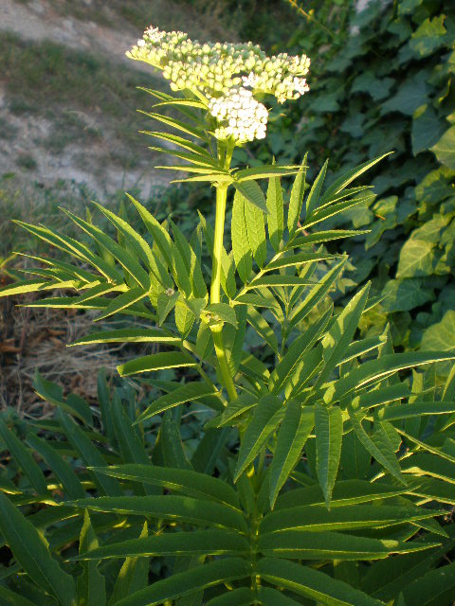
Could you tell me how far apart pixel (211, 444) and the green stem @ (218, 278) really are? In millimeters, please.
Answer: 234 millimeters
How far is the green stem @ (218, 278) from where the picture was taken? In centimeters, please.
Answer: 84.1 centimeters
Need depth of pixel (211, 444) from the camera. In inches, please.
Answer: 39.4 inches
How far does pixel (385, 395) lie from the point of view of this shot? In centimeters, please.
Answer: 80.8 centimeters
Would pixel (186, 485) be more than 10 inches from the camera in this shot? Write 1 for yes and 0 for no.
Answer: 1
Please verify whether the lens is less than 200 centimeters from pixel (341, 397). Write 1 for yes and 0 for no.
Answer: 1
